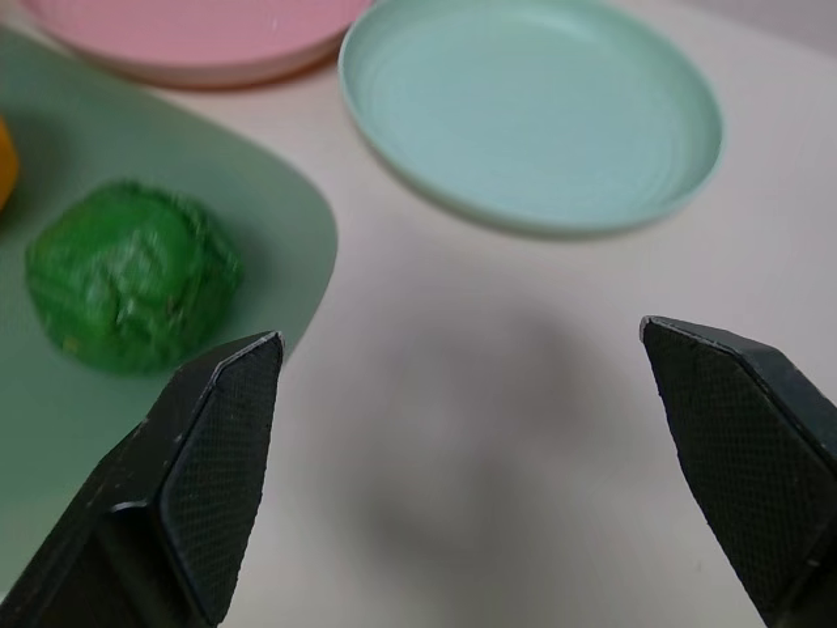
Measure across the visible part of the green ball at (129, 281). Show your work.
Actual size ≈ 6.2 cm
Edges: (50, 340), (215, 220)
Apparent size = sqrt((215 - 50)^2 + (340 - 220)^2) = 204 px
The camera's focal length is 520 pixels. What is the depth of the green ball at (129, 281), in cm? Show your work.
Depth = focal length * actual size / apparent size = 520 * 6.2 / 204 = 15.8 cm
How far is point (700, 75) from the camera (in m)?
0.282
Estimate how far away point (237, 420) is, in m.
0.077
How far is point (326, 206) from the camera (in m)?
0.234
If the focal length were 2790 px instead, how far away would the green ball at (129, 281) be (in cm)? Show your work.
Depth = focal length * actual size / apparent size = 2790 * 6.2 / 204 = 84.8 cm
